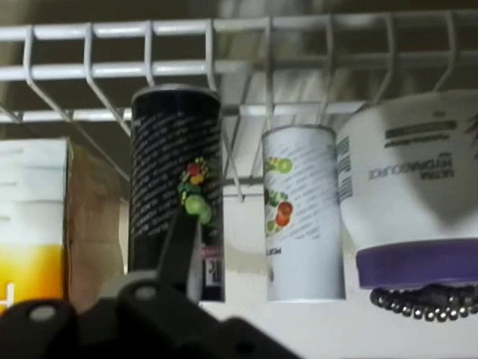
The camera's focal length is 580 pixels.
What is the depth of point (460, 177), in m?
0.247
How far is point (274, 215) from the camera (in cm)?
29.6
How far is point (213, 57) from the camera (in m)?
0.242
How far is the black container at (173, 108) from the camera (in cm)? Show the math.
Real size: about 3.7 cm
Edge pixels: (132, 192), (222, 192)
Size in pixels = 222 - 132 = 90 px
Distance = focal length * real size / size in pixels = 580 * 3.7 / 90 = 23.8 cm
